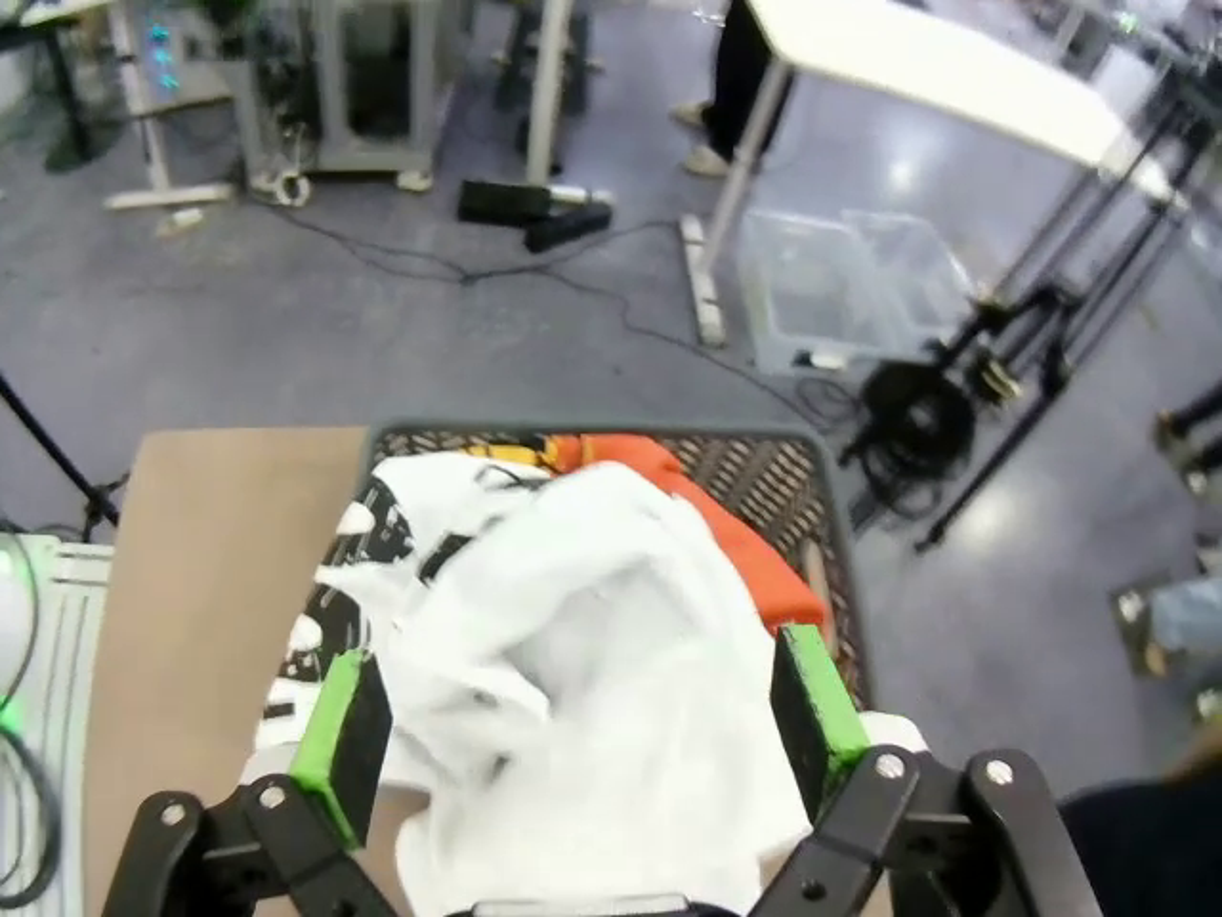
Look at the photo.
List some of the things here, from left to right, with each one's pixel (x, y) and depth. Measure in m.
black tripod: [100, 507], 0.958 m
black power adapter: [480, 201], 1.890 m
white cloth: [575, 671], 0.296 m
black power adapter: [592, 216], 1.926 m
gray woven basket: [776, 482], 0.501 m
orange cloth: [779, 595], 0.398 m
clear plastic bin: [814, 291], 1.966 m
black cable: [831, 405], 1.792 m
white table: [892, 48], 1.201 m
black cable: [925, 423], 1.762 m
clear plastic bin: [932, 289], 2.047 m

